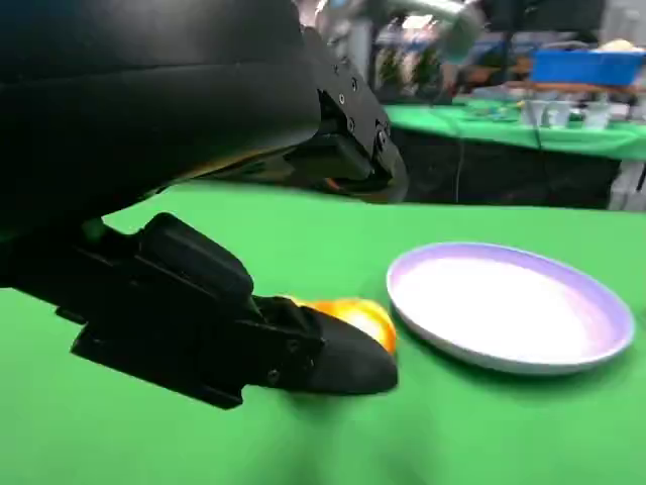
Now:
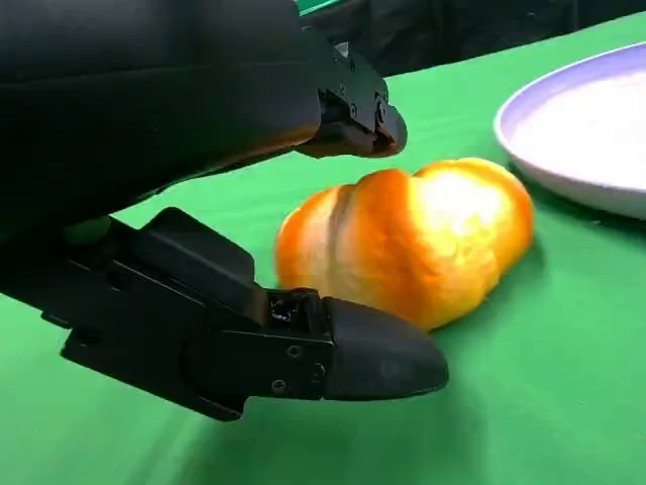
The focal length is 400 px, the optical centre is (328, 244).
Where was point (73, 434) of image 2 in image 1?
[93, 417]
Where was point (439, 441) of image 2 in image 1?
[326, 440]
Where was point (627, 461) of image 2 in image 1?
[401, 454]
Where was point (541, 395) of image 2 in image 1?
[375, 425]
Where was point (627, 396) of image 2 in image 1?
[409, 430]
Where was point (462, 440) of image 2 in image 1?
[337, 441]
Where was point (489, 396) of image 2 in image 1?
[352, 423]
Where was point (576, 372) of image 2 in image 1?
[392, 417]
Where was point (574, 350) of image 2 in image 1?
[394, 407]
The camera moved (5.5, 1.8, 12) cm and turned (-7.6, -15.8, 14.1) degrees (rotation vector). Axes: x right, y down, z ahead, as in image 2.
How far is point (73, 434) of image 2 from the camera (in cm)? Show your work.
Match in image 1: (93, 417)
Lens distortion: small
Without the rotation = (93, 417) rotated by (7.6, 15.8, -14.1) degrees = (265, 376)
Parallax in x = 265 - 73 = 192 px
Pixels from centre = 265 - 328 = -63 px
Depth = (focal length × move right - pixels from centre × move ahead) / parallax = (400 × 5.5 - (-63) × 12) / 192 = (2200 - (-756)) / 192 = 2956 / 192 = 15.4 cm
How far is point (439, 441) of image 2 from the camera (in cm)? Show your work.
Match in image 1: (326, 440)
Lens distortion: small
Without the rotation = (326, 440) rotated by (7.6, 15.8, -14.1) degrees = (477, 368)
Parallax in y = 368 - 441 = -73 px
Pixels from centre = 368 - 244 = 124 px
Depth = (focal length × move down - pixels from centre × move ahead) / parallax = (400 × 1.8 - 124 × 12) / (-73) = (720 - 1488) / (-73) = -768 / (-73) = 10.5 cm
